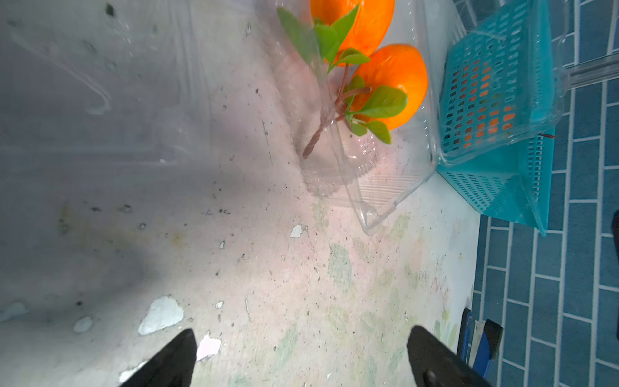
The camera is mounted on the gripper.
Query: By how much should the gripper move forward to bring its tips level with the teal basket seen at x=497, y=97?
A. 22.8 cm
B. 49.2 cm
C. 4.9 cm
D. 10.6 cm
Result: A
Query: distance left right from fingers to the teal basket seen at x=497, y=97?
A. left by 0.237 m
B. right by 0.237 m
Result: B
